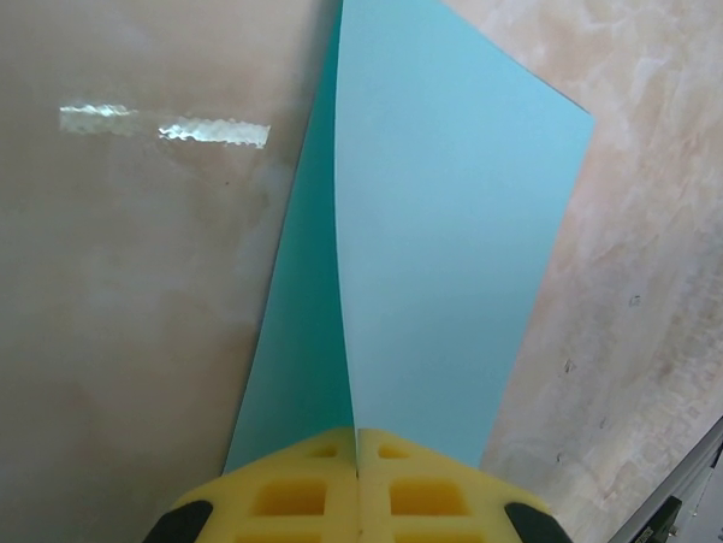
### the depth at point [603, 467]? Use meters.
Close to 0.274 meters.

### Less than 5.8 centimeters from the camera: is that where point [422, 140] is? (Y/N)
N

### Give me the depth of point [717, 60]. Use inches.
Estimated at 7.4 inches.

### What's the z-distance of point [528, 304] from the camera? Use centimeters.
It's roughly 14.7 centimeters from the lens.

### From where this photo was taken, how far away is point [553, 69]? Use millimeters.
Somewhere near 118 millimeters.

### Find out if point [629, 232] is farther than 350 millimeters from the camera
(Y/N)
N

